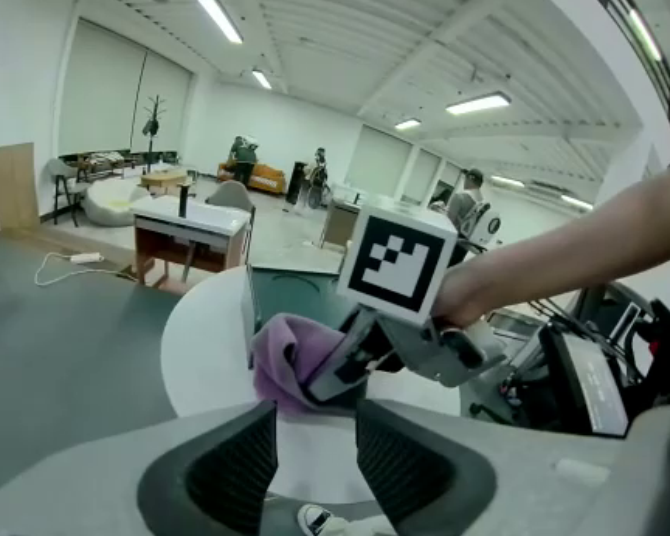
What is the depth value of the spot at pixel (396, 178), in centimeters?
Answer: 593.1 centimeters.
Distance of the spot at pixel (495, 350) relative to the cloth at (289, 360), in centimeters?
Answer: 18.4 centimeters.
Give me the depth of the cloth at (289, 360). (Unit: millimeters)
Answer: 204 millimeters.
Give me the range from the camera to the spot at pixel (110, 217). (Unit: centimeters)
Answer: 208.2 centimeters.
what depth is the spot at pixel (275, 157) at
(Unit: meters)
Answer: 5.659 meters.
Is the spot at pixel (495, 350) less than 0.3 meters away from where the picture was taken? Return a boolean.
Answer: True
